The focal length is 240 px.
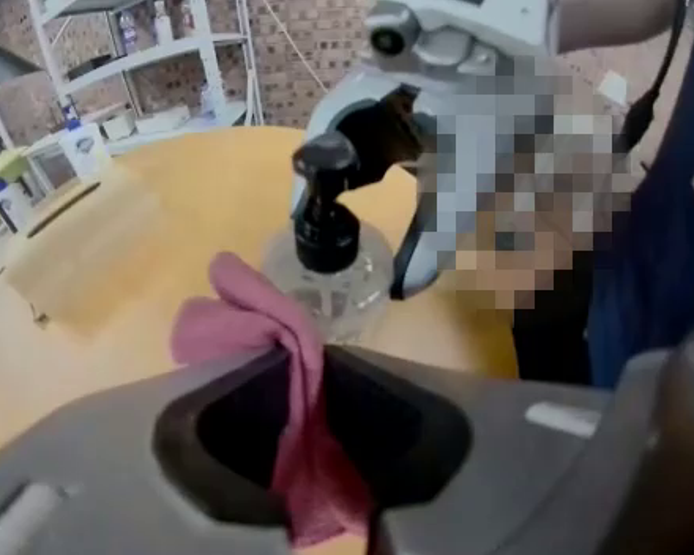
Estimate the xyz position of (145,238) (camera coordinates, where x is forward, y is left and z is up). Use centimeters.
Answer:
(24.8, 27.1, 4.2)

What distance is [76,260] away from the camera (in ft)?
0.58

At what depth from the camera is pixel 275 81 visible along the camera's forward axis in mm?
1011

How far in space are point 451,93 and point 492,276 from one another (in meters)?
0.23

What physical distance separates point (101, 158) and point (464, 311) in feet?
2.21

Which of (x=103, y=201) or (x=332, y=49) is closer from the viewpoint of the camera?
(x=103, y=201)

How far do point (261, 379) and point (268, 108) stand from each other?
5.077 ft

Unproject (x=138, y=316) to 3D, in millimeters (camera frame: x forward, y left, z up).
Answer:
(192, 213, -51)

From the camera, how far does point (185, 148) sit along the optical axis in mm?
412

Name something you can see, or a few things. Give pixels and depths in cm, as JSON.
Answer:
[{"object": "pink cloth", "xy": [243, 328], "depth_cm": 10.7}]

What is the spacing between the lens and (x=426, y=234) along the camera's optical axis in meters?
0.10

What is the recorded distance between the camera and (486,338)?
222mm

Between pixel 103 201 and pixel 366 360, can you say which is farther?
pixel 103 201

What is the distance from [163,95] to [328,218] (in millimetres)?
1828

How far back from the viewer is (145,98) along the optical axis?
3.046ft

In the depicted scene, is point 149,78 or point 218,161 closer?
point 218,161

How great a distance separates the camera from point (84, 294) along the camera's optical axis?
187 millimetres

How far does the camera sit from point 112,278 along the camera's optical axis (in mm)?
208
